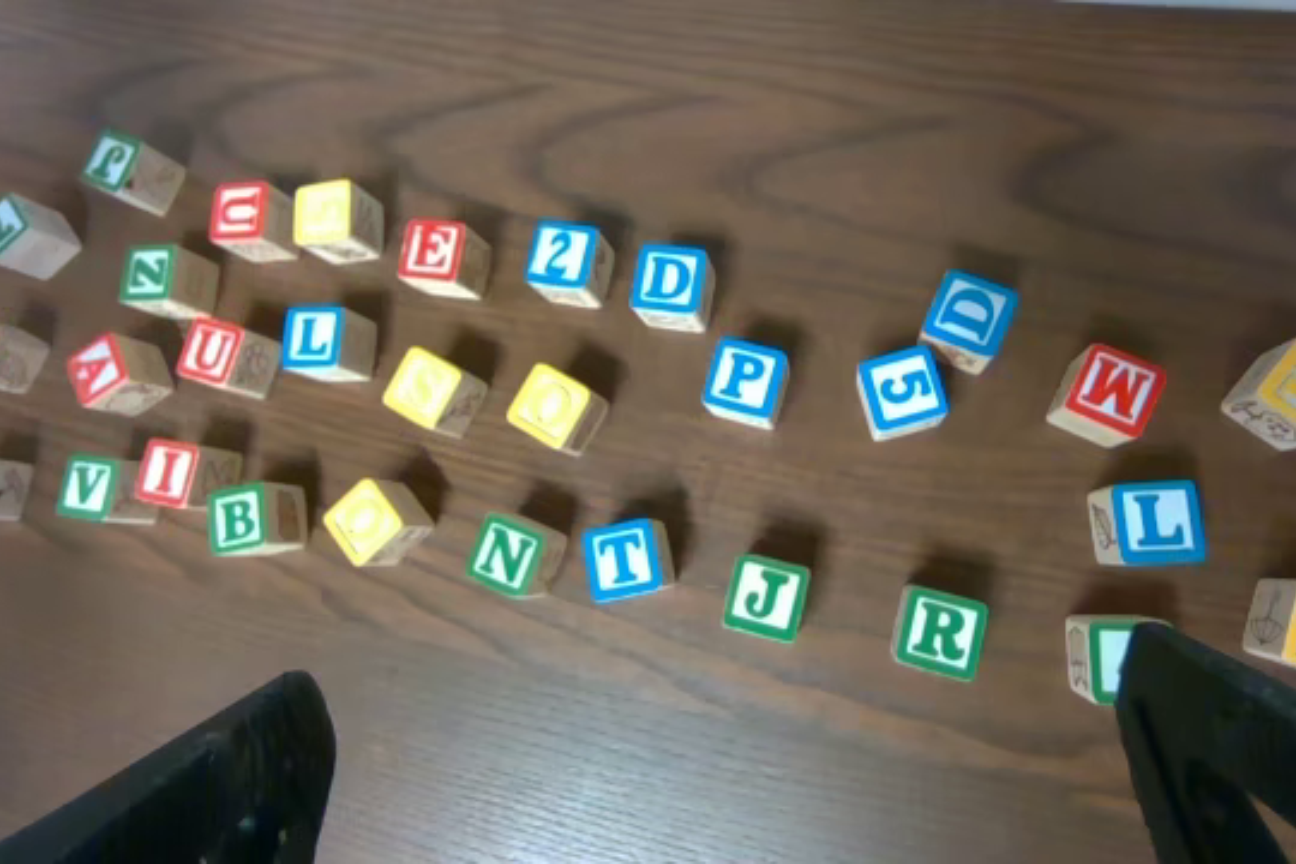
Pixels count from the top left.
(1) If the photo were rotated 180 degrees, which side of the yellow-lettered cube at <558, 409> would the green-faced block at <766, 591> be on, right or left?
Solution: left
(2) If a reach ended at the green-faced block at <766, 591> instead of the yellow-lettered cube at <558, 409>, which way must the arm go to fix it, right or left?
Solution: left
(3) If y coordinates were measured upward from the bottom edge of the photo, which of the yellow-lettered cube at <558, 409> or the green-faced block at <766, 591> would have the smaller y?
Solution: the green-faced block
